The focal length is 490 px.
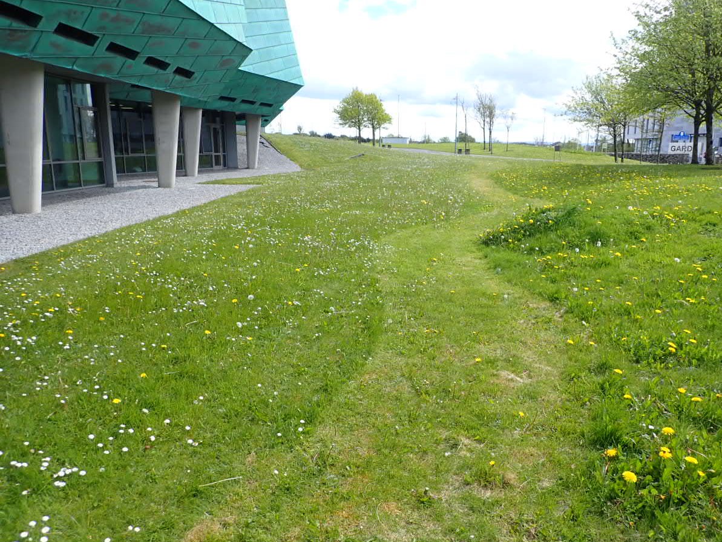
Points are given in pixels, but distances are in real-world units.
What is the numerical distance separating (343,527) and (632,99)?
31.3 meters

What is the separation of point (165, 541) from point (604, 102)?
5740 cm

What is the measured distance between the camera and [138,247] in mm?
11133

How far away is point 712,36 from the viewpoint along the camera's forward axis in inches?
902

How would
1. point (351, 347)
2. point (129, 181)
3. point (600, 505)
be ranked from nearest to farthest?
point (600, 505) < point (351, 347) < point (129, 181)

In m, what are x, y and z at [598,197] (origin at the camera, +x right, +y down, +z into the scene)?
(7.05, -2.17, 14.49)

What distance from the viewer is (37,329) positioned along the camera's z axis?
6.42 m

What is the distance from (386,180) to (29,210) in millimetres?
15999

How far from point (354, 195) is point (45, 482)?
660 inches

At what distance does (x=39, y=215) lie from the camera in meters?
16.1

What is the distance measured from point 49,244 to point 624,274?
1253cm

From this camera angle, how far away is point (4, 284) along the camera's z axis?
8.41 metres

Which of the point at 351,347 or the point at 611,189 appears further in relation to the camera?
the point at 611,189

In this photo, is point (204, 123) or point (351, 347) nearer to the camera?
point (351, 347)

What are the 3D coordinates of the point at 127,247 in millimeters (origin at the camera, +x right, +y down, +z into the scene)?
(-5353, -541, 11203)

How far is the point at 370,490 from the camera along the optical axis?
3.86m

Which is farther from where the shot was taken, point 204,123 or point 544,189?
point 204,123

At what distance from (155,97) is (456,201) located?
15.8 meters

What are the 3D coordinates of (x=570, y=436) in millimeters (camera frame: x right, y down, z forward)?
(1892, 1493, 4418)

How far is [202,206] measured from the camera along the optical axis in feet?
59.5

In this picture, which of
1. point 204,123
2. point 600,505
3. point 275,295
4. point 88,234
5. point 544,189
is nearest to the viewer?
point 600,505

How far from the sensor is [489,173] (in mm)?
29641

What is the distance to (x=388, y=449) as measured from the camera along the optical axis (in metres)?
4.35
